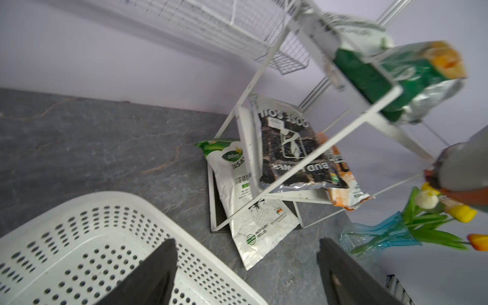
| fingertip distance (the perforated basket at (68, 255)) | 0.29 m |
